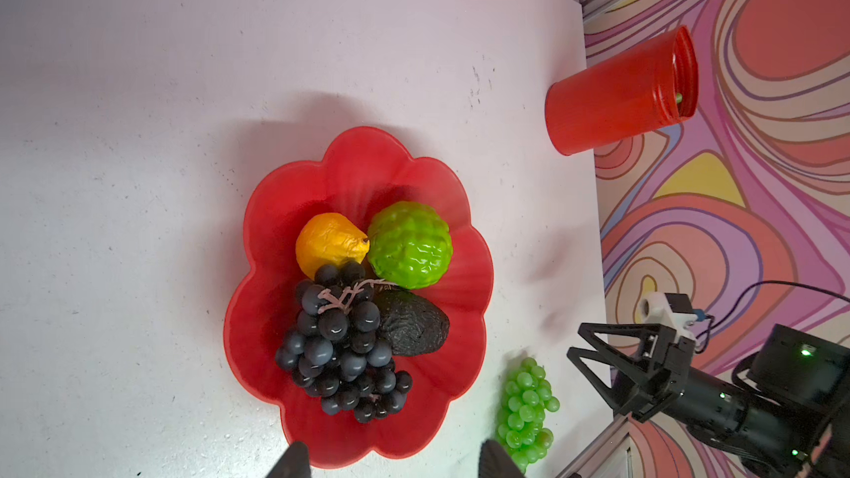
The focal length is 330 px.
From the yellow fruit seen at (330,241), is the gripper toward the right or left edge of the image? Return JSON.
Answer:
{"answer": "right"}
Tell me whether the bumpy lime-green ball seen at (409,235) needs to go down or up in the image to reach the dark avocado. Return JSON.
Answer:
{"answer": "down"}
Is the fruit bowl seen at (366,175) aligned with the gripper's pointing axis to within 21 millimeters? Return JSON.
Answer:
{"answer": false}
The bumpy lime-green ball left of the jaws? Return JSON.
Answer:
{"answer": false}
Picture-wise, is the yellow fruit seen at (330,241) up or down from the dark avocado? Return JSON.
Answer:
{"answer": "up"}
